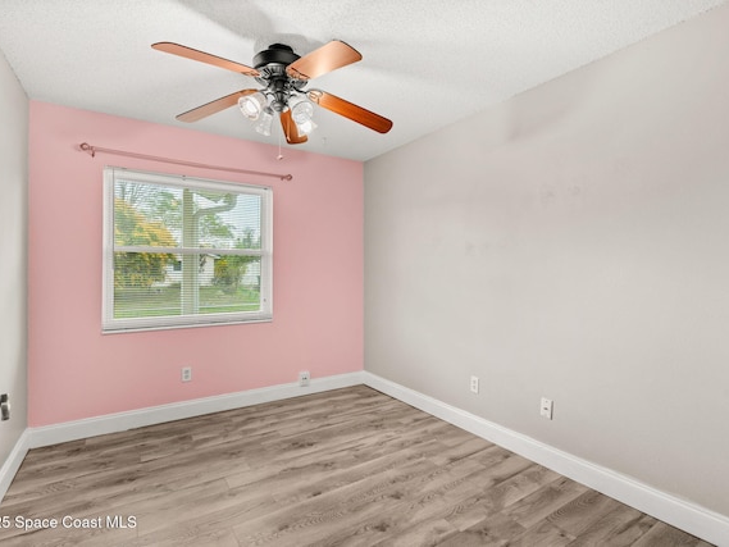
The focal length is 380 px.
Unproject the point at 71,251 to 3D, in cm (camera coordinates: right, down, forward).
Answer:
(-217, -16, 290)

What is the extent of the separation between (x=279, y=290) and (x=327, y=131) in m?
1.55

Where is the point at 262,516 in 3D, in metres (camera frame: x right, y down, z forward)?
(-0.53, 1.26, 2.01)

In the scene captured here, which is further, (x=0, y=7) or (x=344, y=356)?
(x=344, y=356)

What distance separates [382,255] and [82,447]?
9.51 ft

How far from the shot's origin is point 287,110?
2.26 m

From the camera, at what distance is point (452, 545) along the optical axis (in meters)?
1.79

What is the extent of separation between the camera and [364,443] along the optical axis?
111 inches

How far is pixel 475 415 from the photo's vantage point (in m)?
2.97

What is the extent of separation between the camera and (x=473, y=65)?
2296mm

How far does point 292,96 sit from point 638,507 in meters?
2.92

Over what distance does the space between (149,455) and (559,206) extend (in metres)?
3.19

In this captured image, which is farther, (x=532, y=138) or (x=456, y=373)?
(x=456, y=373)

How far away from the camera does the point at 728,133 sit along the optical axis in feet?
5.65

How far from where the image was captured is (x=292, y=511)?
6.71 ft

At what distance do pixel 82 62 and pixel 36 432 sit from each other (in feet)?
8.21

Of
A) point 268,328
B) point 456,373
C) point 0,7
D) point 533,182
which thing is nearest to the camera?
point 0,7

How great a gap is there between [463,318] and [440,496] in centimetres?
135

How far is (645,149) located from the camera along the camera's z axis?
1997 mm

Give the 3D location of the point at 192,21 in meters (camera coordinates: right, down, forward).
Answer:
(-0.84, -1.24, 1.91)

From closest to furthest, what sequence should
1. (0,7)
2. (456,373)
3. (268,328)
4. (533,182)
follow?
(0,7), (533,182), (456,373), (268,328)

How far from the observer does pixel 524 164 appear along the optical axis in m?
2.61

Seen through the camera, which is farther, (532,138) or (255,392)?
(255,392)
